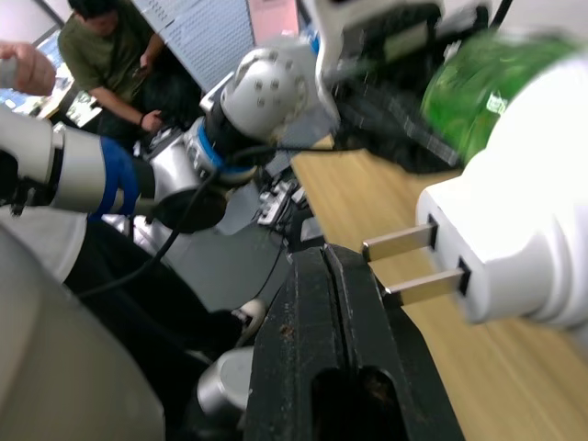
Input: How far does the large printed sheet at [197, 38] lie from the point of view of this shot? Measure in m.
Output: It's about 1.23 meters away.
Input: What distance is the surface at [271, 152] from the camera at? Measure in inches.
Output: I'd say 12 inches.
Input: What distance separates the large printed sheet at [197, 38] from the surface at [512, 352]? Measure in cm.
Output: About 131 centimeters.
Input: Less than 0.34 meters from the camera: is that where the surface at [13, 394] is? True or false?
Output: true
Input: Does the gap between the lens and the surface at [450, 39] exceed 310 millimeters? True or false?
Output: false
